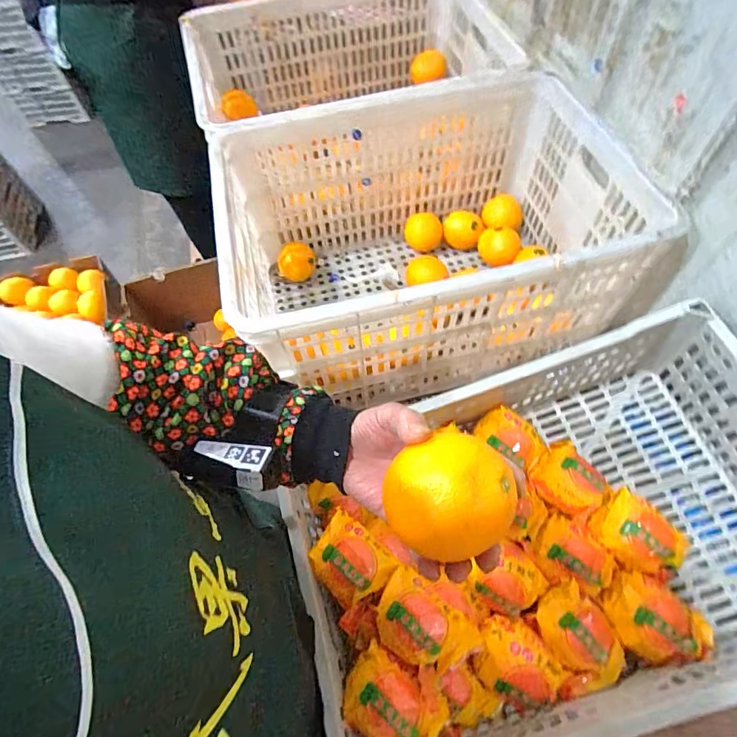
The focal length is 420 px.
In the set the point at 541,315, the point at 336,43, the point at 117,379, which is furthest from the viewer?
the point at 336,43

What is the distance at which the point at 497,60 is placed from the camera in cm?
82.3

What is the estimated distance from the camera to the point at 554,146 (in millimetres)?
770

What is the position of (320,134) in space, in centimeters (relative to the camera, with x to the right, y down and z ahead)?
(-8.3, -40.8, 73.4)

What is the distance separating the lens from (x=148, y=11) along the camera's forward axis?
1.004 meters

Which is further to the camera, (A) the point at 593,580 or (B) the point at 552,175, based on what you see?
(B) the point at 552,175

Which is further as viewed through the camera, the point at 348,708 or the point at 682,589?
the point at 682,589

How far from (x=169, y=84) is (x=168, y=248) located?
1150 millimetres

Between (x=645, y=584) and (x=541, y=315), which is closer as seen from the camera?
(x=645, y=584)

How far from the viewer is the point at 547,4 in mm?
720

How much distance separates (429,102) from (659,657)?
847 millimetres

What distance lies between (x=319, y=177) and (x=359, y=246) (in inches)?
7.36

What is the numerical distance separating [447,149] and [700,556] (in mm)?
776

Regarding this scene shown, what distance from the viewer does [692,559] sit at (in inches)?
21.45

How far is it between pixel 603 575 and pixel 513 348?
0.350 metres

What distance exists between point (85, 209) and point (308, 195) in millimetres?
2107

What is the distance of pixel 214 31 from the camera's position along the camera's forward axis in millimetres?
932

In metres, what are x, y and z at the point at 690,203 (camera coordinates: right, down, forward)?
(0.417, -0.214, 0.545)

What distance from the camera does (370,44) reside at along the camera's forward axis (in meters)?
1.025

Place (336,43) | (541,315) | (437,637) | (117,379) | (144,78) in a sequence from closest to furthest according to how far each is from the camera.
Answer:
1. (117,379)
2. (437,637)
3. (541,315)
4. (336,43)
5. (144,78)

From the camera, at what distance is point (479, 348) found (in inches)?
27.14

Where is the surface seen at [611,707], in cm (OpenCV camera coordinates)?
(24.1, 33.6, 41.8)

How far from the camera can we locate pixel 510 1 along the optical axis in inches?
31.06
